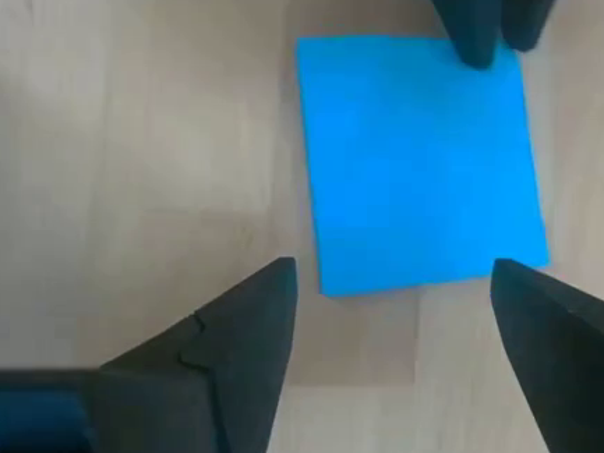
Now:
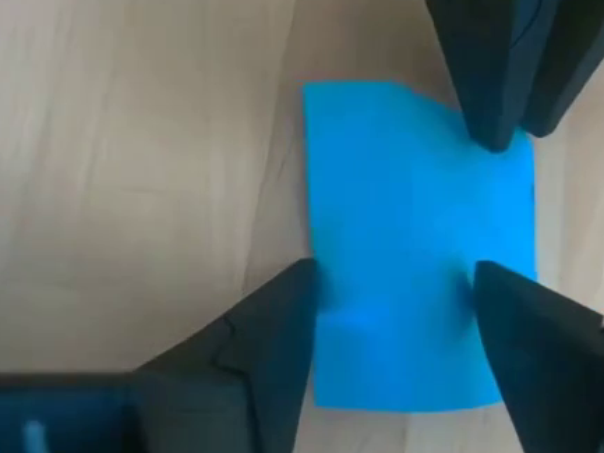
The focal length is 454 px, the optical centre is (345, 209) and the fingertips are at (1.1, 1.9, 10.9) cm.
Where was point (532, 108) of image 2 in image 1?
[507, 19]
